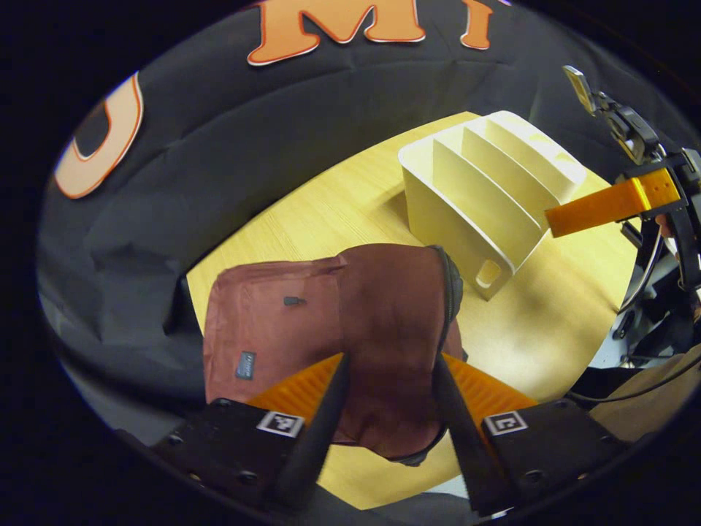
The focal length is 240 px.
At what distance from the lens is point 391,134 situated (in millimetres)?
593

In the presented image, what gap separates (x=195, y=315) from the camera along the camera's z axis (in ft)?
1.599

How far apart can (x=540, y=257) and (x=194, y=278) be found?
81.6cm

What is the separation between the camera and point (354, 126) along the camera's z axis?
0.472 metres

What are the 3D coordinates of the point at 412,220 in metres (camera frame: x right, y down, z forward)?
(0.111, -0.087, 0.404)

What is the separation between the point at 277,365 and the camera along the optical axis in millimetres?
287

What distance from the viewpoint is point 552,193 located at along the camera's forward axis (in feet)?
0.857

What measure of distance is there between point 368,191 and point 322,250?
0.644ft

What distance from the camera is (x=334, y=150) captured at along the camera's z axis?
52.0 centimetres

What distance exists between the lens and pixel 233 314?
33.4cm

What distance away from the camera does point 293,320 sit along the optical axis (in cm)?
31.5

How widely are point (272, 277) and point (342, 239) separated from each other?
18.4cm

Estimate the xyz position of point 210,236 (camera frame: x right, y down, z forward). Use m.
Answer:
(-0.339, -0.072, 0.489)

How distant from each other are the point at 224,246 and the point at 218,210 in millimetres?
133

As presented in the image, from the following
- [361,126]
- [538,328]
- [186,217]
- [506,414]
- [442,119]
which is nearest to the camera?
[506,414]

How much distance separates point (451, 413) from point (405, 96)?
2.275 feet

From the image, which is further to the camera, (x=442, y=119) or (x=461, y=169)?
(x=442, y=119)

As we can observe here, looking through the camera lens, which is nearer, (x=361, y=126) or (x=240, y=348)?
(x=240, y=348)

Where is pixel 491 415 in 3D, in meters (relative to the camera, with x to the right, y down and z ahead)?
(0.053, 0.070, 0.062)

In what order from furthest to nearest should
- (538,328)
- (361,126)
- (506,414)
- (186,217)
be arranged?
(361,126) → (186,217) → (538,328) → (506,414)

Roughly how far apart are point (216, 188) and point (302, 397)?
46.0 centimetres

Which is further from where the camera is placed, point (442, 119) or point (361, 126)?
point (442, 119)

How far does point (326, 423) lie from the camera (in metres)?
0.077
